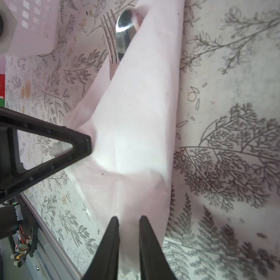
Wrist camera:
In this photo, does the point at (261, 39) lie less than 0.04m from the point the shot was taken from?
no

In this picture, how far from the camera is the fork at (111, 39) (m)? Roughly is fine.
0.16m

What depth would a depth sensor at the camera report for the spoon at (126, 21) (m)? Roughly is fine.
0.12m

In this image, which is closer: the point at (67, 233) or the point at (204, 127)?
the point at (204, 127)

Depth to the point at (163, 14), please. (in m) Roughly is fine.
0.10m

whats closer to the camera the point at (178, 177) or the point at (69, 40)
the point at (178, 177)

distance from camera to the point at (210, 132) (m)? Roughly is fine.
0.10m

